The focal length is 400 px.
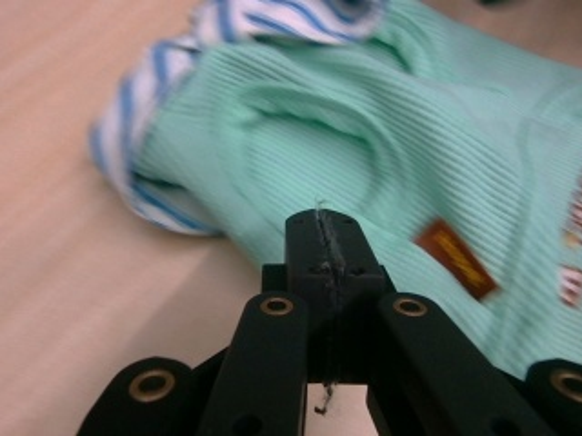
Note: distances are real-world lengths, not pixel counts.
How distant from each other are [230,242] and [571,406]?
10.9 cm

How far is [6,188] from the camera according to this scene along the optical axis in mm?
139

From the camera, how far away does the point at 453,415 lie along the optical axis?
4.8 centimetres

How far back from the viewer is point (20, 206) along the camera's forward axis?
0.138 m

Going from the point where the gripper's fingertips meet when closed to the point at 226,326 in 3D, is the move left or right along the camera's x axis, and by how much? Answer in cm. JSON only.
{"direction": "left", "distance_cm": 2.9}

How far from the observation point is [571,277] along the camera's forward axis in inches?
6.00

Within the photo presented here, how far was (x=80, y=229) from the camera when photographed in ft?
0.450

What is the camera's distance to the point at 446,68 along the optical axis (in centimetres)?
18.3

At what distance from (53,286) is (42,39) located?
0.352ft

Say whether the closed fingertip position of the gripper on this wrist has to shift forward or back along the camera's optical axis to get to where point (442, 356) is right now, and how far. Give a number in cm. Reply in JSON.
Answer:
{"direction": "back", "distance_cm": 5.6}

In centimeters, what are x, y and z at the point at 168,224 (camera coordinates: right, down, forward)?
(-4.3, 0.2, 13.7)

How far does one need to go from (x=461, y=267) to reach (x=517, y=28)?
14.2 centimetres

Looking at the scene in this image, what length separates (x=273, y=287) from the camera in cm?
8.2

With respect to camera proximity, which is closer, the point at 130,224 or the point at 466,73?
the point at 130,224

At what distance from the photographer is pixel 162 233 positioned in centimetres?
14.0

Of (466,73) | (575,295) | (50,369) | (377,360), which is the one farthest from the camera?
(466,73)

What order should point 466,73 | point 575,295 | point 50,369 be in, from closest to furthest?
point 50,369 → point 575,295 → point 466,73

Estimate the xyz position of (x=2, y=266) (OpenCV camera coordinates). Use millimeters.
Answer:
(-97, 16, 130)

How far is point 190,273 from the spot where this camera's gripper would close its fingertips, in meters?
0.050

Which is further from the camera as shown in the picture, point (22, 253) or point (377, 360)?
point (22, 253)

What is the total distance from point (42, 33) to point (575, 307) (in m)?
0.240

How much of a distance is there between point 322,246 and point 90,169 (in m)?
0.105

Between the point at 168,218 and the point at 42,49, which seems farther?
the point at 42,49

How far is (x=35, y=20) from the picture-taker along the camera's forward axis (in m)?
0.167

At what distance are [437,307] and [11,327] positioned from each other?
0.128 m

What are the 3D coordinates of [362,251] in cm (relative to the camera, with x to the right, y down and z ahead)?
(1.5, 0.7, 8.2)

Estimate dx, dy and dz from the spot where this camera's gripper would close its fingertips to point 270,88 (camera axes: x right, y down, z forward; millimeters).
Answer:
(-14, -48, 8)
